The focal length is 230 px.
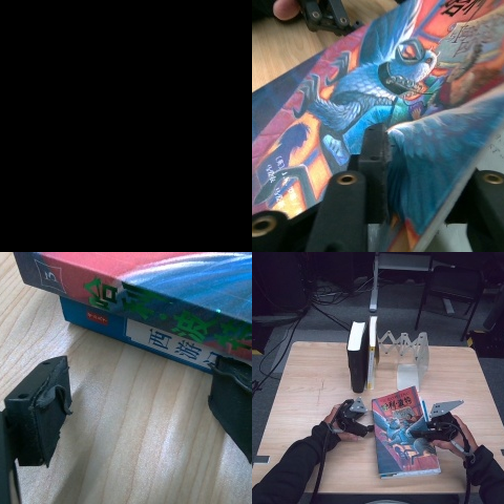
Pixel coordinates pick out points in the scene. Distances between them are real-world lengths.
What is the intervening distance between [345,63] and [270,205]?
0.100m

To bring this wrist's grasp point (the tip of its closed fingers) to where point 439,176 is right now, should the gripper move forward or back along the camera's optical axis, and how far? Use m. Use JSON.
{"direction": "back", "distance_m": 0.034}

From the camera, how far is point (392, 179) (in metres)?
0.088

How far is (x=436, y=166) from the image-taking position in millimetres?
81

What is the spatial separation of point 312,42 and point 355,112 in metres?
0.160

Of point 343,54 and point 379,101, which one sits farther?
point 343,54

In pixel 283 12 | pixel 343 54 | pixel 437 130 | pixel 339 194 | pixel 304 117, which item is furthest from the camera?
pixel 283 12

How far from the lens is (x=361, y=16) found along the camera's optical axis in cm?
26.4

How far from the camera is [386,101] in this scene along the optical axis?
0.137 meters

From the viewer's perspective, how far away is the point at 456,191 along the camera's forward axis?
71mm

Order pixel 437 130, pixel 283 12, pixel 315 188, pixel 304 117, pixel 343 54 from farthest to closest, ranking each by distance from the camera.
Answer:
1. pixel 283 12
2. pixel 343 54
3. pixel 304 117
4. pixel 315 188
5. pixel 437 130

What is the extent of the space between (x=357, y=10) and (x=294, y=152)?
0.677 ft

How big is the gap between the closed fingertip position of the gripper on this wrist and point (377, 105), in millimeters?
34

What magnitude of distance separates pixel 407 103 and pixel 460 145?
2.34 inches

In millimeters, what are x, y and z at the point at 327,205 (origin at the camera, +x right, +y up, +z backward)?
(-13, -21, -60)

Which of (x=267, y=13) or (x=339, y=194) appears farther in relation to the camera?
(x=267, y=13)

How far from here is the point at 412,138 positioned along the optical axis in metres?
0.094

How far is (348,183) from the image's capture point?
0.069 m

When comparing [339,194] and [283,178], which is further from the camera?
[283,178]

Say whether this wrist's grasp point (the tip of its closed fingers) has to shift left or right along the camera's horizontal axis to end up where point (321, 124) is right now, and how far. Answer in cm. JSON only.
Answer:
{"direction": "left", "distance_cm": 4.8}

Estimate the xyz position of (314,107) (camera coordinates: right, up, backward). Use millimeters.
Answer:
(-40, 12, -148)

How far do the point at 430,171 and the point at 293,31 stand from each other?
265 mm

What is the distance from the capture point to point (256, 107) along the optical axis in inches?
6.29

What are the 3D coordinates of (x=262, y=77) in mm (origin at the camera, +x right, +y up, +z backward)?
(-123, 52, -248)

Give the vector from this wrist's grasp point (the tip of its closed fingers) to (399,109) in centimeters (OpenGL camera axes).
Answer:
(-0.1, 1.6, -2.0)

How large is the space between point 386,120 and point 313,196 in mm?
56

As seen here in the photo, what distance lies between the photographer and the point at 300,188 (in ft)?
0.399
